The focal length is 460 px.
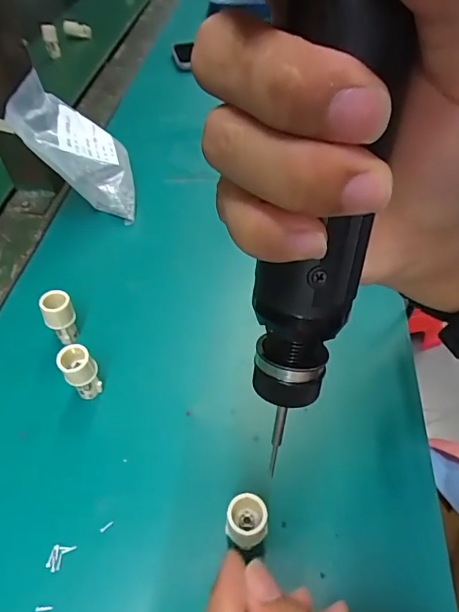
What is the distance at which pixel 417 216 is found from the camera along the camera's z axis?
14.3 cm

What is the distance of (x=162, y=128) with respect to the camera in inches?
21.01

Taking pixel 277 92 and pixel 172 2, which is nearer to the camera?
pixel 277 92

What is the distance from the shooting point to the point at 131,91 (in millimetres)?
582

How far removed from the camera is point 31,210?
42.8 cm

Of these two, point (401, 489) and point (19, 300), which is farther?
point (19, 300)

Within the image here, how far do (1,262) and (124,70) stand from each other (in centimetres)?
37.6

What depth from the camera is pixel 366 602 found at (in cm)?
22.8

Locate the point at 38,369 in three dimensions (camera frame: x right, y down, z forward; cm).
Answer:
(-13.3, 4.4, 32.4)

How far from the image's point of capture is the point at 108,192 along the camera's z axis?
1.359ft

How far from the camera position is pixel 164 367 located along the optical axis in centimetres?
32.2

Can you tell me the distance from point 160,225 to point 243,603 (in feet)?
1.02

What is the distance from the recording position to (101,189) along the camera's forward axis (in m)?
0.41

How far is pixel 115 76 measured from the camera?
613mm

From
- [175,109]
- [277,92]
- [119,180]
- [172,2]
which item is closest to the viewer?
[277,92]

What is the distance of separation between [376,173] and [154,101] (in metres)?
0.52

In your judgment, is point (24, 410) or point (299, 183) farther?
point (24, 410)

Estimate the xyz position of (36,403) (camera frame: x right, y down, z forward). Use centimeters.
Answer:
(-12.6, 6.4, 30.5)

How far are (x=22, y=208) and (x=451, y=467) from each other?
471 millimetres

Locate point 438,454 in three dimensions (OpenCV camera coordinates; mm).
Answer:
(207, 147, 461)

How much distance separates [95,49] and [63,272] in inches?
22.95

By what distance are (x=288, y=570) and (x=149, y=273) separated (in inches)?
9.21

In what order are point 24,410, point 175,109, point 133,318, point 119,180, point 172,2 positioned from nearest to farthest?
point 24,410, point 133,318, point 119,180, point 175,109, point 172,2
